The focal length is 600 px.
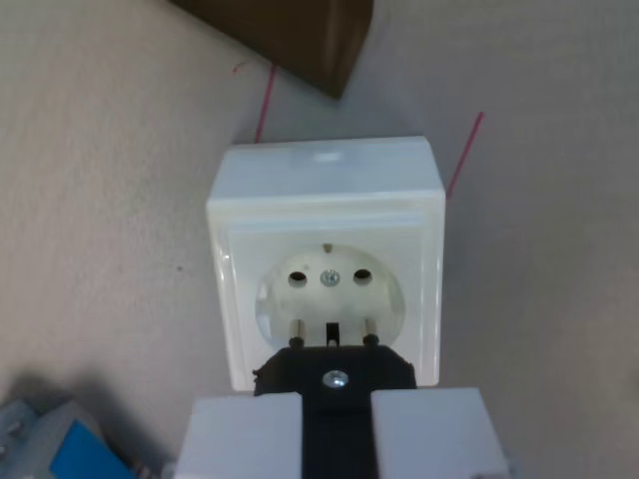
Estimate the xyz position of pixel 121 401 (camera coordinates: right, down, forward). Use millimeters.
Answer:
(-78, 58, 240)

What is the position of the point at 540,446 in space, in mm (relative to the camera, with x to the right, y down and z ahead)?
(88, 78, 245)

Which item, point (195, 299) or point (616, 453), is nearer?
point (195, 299)

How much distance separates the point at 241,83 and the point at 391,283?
3.02 inches

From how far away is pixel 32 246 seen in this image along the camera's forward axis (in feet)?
0.690

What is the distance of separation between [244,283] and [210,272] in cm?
5.8

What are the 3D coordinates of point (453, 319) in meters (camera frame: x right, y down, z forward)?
(0.048, 0.024, 0.220)

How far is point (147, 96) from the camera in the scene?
187 millimetres

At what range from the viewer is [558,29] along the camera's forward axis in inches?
6.95

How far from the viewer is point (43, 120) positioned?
0.191 metres

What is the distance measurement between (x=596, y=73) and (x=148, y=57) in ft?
0.437

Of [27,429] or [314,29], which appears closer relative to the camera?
[314,29]

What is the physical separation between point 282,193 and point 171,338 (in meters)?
0.097

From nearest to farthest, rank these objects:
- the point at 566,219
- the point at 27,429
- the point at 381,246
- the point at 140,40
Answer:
the point at 381,246 → the point at 140,40 → the point at 566,219 → the point at 27,429

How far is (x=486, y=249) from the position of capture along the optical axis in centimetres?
20.7

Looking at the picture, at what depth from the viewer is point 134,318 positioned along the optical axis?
0.222m

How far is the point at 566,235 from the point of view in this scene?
0.672 ft

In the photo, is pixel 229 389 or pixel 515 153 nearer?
pixel 515 153

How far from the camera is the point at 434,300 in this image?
0.160 metres

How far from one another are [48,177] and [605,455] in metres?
0.235

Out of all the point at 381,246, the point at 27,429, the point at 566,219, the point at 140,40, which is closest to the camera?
the point at 381,246

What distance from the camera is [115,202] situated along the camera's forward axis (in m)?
0.202

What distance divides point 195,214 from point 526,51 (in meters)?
0.115
